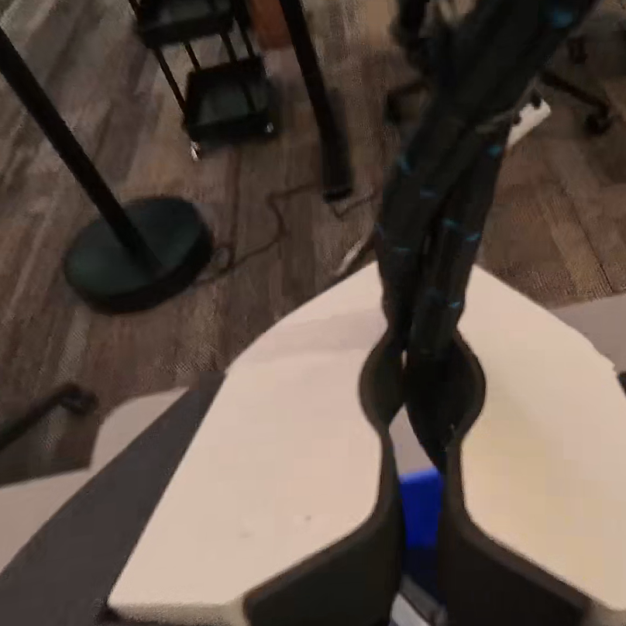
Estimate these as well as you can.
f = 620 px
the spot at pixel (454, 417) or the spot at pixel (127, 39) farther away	The spot at pixel (127, 39).
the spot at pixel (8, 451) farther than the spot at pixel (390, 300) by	4.6 feet.
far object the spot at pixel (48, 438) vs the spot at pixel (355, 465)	The spot at pixel (48, 438).
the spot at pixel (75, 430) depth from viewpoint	4.9 feet.
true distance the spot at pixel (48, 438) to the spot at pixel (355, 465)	5.1 feet.
